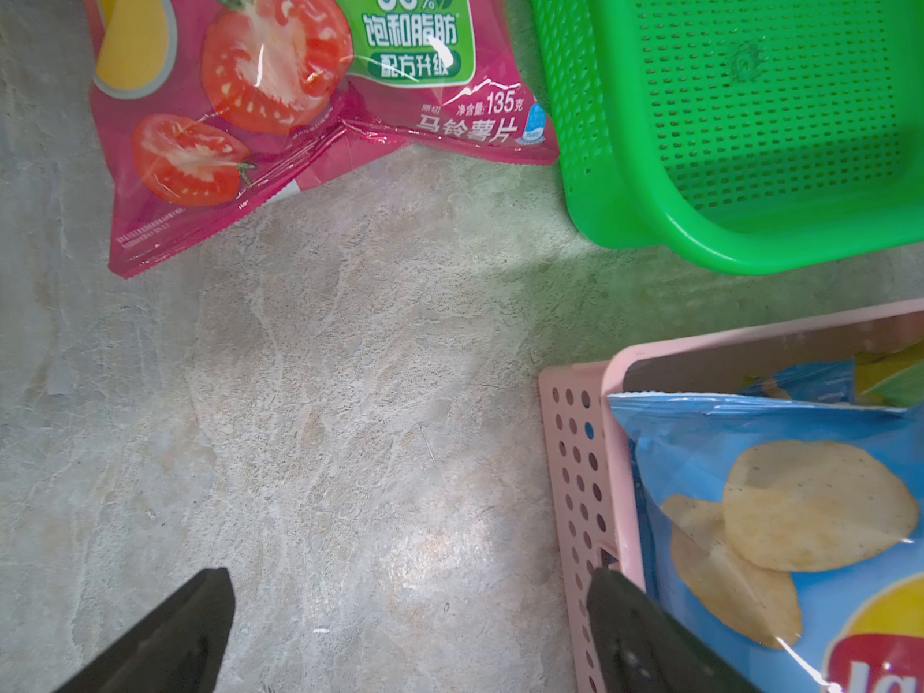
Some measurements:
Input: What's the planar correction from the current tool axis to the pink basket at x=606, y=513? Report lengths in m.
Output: You'd move 0.089 metres right and 0.051 metres down.
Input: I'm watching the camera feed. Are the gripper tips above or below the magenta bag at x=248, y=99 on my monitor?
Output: The gripper tips appear below the magenta bag at x=248, y=99 in the photo.
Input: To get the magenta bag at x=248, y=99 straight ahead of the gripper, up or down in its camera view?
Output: Up, in the camera frame.
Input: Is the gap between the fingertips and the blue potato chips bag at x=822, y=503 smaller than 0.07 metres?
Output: nope
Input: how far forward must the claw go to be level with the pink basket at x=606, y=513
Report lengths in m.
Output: About 0.067 metres, forward only.
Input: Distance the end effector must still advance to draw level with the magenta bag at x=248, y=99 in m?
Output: 0.100 metres along the approach axis.
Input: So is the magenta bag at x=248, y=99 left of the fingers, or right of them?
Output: Pretty sure it's left.
